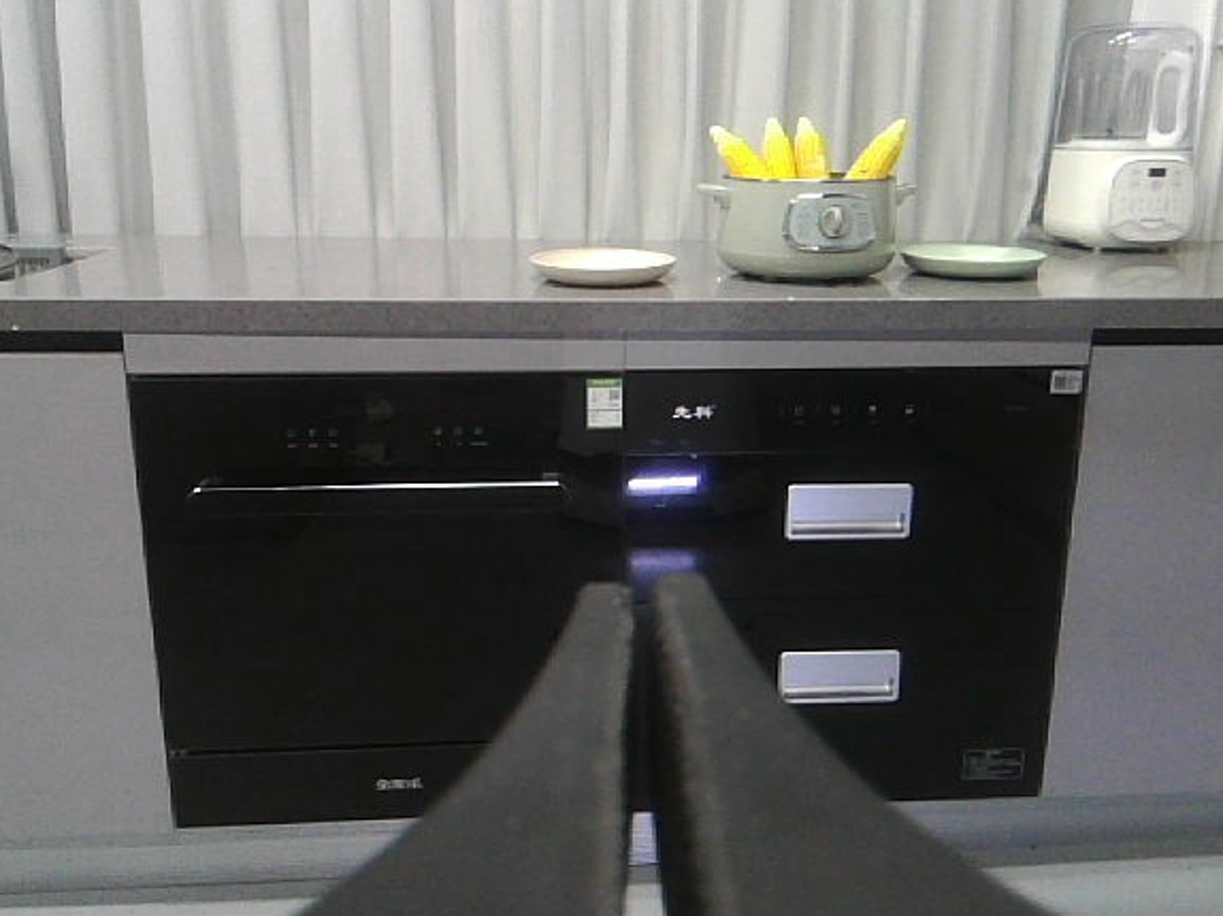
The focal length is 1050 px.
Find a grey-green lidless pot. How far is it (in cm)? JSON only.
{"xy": [806, 229], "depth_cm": 133.7}
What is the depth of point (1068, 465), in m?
1.368
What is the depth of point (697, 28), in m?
1.769
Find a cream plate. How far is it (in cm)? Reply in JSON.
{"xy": [604, 265], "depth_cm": 145.5}
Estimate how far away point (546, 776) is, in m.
0.078
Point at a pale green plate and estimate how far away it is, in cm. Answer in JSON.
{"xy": [974, 260], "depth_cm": 142.4}
